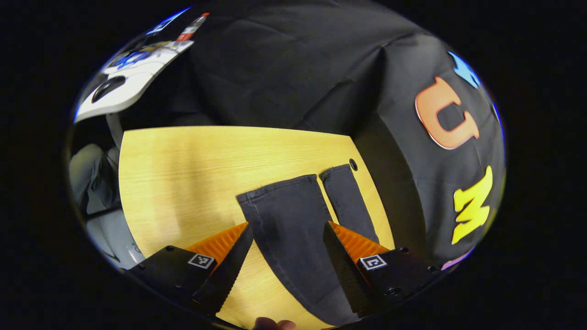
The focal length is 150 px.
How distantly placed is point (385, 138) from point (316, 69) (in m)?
0.426

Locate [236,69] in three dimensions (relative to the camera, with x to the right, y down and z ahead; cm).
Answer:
(-22.7, -46.4, 44.6)

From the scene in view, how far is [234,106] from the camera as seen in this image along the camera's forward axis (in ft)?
2.016

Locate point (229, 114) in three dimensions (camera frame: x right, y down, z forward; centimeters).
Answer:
(-31.3, -30.6, 65.4)

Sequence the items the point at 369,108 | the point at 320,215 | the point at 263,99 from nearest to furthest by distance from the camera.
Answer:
1. the point at 320,215
2. the point at 369,108
3. the point at 263,99

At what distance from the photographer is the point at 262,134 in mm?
269

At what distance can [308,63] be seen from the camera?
456 mm

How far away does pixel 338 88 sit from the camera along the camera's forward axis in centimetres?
55.4

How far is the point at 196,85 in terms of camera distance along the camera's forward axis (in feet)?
1.554

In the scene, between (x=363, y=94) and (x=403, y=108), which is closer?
(x=403, y=108)

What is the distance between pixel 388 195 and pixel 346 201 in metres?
0.332

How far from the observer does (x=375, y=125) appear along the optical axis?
0.498m

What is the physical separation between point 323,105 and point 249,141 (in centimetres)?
53.8

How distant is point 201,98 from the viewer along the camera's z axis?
0.556 meters

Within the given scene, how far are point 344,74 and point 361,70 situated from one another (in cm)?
8.3

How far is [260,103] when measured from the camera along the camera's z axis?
618 mm

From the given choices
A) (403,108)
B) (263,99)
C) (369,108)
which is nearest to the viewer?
(403,108)

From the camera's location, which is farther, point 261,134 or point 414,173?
point 414,173

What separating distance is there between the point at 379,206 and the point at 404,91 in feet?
1.687

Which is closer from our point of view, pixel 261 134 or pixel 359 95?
pixel 261 134

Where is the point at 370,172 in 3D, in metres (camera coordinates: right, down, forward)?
(0.326, 0.022, 0.548)

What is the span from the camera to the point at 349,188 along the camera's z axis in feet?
1.147

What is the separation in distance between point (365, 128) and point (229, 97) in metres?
0.625
